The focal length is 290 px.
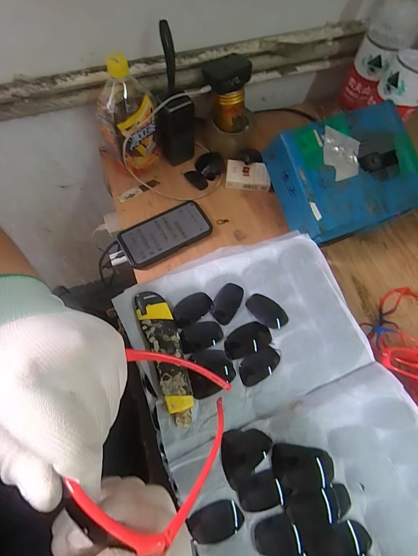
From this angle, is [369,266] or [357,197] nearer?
[357,197]

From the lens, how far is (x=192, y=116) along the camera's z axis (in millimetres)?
542

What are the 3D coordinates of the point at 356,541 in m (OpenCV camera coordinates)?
(0.148, 0.267, 0.297)

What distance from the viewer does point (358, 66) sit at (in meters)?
0.59

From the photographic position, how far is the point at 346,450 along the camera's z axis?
32.2cm

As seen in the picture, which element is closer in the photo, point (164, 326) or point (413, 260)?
point (164, 326)

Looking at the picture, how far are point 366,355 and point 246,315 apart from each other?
0.15 meters

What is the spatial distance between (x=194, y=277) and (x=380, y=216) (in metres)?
0.33

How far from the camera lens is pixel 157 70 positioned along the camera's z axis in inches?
20.89

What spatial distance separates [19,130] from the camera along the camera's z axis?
54.8cm

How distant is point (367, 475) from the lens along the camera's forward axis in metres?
0.31

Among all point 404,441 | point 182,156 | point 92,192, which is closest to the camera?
point 404,441

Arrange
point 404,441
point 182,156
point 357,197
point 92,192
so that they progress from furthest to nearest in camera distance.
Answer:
point 92,192 → point 182,156 → point 357,197 → point 404,441

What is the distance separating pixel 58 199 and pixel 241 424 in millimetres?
692

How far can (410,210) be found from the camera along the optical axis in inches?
22.94

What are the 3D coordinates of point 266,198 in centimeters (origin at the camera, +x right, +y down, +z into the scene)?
(11.5, -16.0, 59.1)

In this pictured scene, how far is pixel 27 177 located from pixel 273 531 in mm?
776

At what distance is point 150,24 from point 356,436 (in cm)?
64.8

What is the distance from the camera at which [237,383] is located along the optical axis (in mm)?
351

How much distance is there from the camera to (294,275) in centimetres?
40.7

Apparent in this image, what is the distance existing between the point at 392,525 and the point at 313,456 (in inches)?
3.55

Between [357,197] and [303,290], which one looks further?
[357,197]

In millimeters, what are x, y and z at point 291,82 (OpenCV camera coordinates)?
(190, -448, 675)
